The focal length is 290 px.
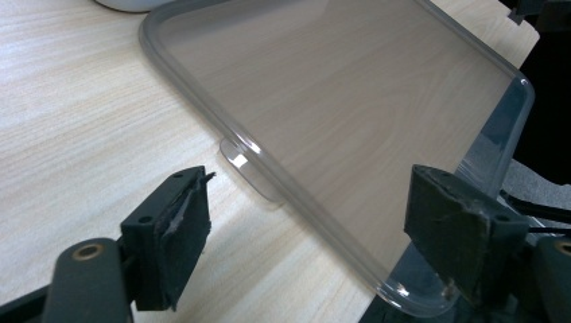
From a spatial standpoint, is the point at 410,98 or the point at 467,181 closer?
the point at 467,181

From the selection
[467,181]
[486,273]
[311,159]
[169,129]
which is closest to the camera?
[486,273]

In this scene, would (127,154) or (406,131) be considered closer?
(127,154)

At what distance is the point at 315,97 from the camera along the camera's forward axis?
196 millimetres

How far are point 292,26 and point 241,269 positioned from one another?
0.19m

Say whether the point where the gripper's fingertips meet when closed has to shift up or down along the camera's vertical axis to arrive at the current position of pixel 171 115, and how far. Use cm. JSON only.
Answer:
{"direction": "up", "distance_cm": 3.2}

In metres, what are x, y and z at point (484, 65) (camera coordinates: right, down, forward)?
(0.212, -0.103, 0.310)

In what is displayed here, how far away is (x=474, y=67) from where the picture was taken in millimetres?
298

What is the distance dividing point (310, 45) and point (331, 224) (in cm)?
14.2

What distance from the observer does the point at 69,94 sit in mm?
140

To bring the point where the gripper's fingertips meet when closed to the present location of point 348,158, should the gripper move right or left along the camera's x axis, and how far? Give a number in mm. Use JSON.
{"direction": "right", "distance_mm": 28}

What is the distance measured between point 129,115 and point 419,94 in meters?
0.21

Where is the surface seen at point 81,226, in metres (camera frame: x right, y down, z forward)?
(-0.080, 0.026, 0.114)

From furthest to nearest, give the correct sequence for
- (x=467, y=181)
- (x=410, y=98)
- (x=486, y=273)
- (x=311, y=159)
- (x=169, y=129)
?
1. (x=410, y=98)
2. (x=467, y=181)
3. (x=311, y=159)
4. (x=169, y=129)
5. (x=486, y=273)

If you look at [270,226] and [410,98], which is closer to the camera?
[270,226]

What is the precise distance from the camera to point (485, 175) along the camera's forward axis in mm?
214

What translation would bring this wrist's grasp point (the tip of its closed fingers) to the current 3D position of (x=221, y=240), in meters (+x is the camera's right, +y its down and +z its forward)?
(-0.038, 0.027, 0.016)

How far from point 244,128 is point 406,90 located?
0.476 feet

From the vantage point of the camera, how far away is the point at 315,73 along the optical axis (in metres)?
0.21

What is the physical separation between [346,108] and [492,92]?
183 millimetres

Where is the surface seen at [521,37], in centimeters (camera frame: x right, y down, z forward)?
(31.6, -16.7, 38.8)

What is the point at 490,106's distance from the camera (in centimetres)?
26.8

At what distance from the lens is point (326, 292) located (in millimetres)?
133

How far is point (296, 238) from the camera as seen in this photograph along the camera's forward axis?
5.56 inches

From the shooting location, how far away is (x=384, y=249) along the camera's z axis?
15.4 centimetres

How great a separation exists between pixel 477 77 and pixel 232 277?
0.991 ft

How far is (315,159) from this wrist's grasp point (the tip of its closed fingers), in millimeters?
58
